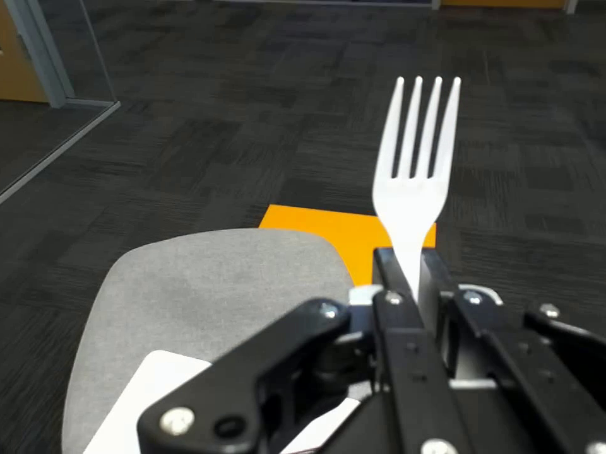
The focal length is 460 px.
Relative to the camera, is pixel x=190, y=415 nearer than pixel x=326, y=230? (Y/N) Y.
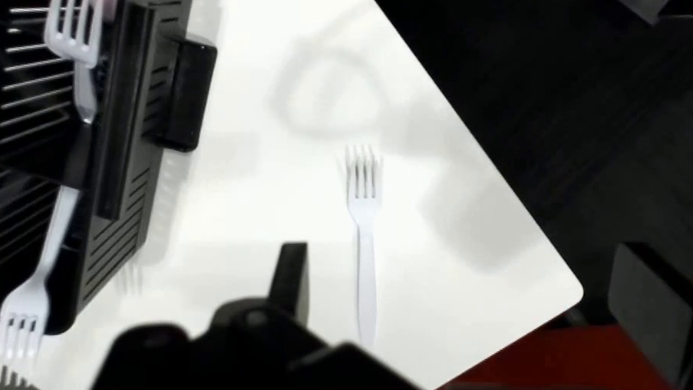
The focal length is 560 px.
Relative to the camera, is the black slotted caddy at x=122, y=114 nearer than the white desk at x=256, y=183? (Y/N) Y.
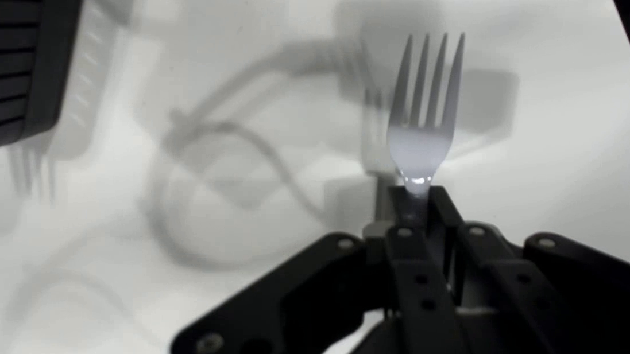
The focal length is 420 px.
Relative to the camera, is the fork at x=421, y=148 nearer than pixel x=411, y=211? (Y/N) N.
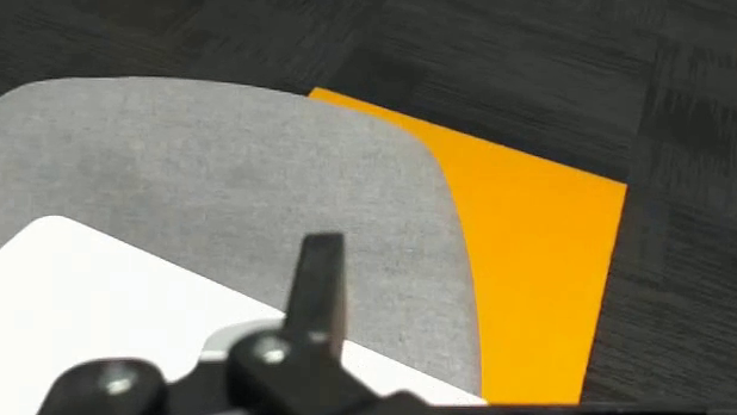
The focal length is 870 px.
Relative to the camera, is pixel x=427, y=103 nearer than pixel x=565, y=246? (Y/N) N.
